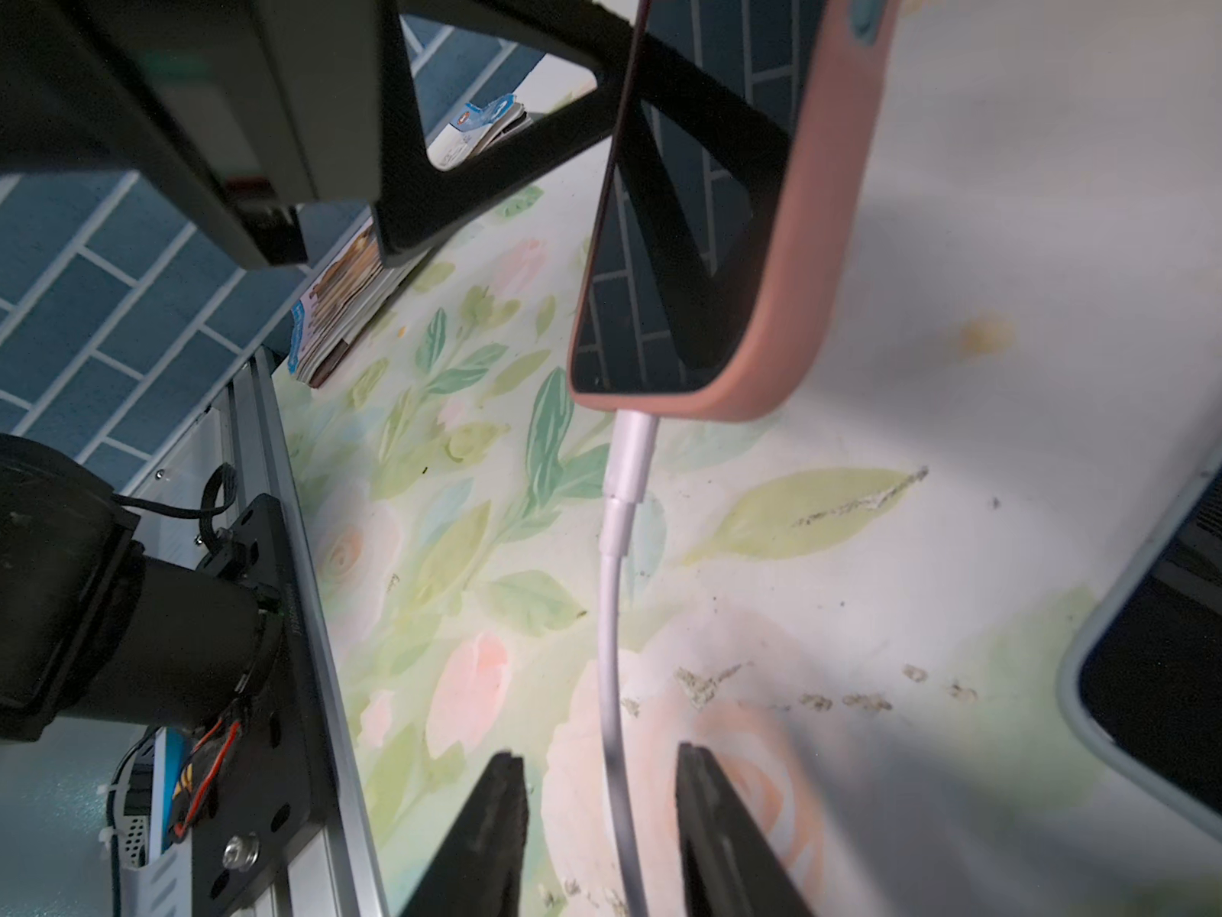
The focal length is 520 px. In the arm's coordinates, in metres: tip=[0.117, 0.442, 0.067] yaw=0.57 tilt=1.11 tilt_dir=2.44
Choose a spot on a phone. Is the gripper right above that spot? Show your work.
Phone: at (1188, 666)
Spot straight below the gripper: (700, 789)
Error right in the picture ≈ 0.101 m
Error up in the picture ≈ 0.016 m
Picture right, in the arm's axes = (cos(yaw), sin(yaw)) = (cos(0.57), sin(0.57)) = (0.842, 0.540)
Picture up, in the arm's axes = (-sin(yaw), cos(yaw)) = (-0.540, 0.842)
Move = error right * picture right + error up * picture up = 0.101 * (0.842, 0.540) + 0.016 * (-0.540, 0.842) = (0.076, 0.068) m
Goal = tip + move = (0.117, 0.442) + (0.076, 0.068) = (0.193, 0.510) m
Length of the move = sqrt(0.076^2 + 0.068^2) = 0.102 m
Lined up (within 0.02 m)? 0.102 >= 0.02, so no
